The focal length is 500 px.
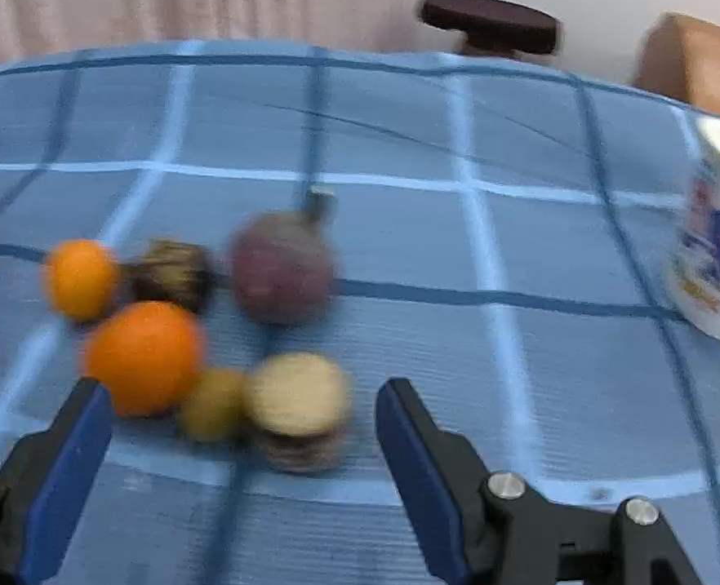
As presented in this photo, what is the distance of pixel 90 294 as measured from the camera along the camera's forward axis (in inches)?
7.88

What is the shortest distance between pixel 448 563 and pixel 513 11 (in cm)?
228.3

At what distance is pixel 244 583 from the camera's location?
137 mm

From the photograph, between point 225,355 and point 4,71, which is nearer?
point 225,355

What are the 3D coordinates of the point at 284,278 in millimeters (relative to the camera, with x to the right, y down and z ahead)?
(-30, -5, 196)

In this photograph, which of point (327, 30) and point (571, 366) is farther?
point (327, 30)

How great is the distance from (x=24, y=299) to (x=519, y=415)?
0.791 ft

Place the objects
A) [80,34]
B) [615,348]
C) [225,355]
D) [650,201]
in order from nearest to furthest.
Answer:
[225,355] < [615,348] < [650,201] < [80,34]

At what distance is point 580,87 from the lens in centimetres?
34.7

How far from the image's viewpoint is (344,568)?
0.476ft

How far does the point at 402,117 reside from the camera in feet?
1.116

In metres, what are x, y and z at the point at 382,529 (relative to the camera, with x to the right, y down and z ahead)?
(0.011, 0.080, 0.156)

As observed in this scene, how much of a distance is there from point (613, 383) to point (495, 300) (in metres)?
0.073

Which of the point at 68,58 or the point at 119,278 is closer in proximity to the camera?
the point at 119,278

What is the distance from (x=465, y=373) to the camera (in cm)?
20.9

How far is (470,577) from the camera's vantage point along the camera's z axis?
0.068 m

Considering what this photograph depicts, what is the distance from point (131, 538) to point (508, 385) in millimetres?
158

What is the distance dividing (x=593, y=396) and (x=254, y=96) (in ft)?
0.966

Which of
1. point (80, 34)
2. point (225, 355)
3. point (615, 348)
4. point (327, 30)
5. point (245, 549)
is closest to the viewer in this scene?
point (245, 549)

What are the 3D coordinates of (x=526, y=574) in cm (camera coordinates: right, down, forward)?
(2.7, 4.1, 6.2)

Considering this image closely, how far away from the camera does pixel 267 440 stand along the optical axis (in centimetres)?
16.1

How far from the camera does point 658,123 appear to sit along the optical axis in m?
0.339

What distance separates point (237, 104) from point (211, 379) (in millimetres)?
241
